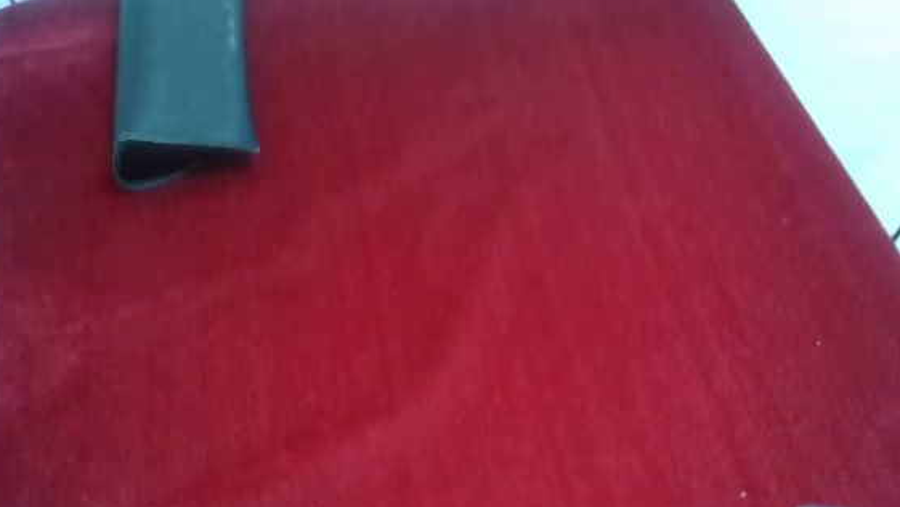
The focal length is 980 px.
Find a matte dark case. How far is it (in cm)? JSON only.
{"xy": [182, 84], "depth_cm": 49.4}
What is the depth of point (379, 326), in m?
0.44
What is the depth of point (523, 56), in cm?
54.3
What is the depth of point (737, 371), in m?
0.42
